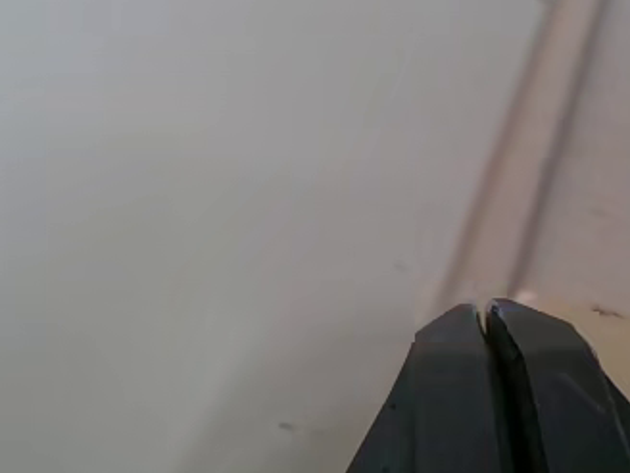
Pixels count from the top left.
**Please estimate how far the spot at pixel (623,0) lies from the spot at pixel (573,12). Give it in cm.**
1.2 centimeters

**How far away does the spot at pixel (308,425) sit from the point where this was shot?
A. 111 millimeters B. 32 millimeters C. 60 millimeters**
A.

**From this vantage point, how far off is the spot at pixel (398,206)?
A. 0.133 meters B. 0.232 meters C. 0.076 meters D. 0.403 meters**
A.

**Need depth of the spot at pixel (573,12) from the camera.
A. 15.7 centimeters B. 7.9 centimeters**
A.

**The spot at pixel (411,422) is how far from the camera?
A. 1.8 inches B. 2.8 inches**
B.

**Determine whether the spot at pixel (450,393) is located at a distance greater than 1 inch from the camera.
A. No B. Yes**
B.

